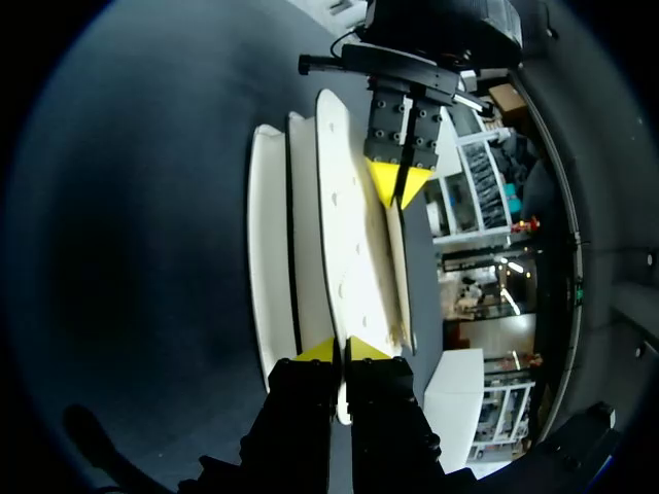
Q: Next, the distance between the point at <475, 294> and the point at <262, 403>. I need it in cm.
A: 476.5 centimeters
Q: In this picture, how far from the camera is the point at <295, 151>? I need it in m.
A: 0.136 meters
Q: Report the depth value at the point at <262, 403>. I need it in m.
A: 0.115 meters
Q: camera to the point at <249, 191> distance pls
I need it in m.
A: 0.133 meters
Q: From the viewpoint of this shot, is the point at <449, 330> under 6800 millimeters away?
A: yes
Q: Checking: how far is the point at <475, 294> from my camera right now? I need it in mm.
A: 3873 millimeters
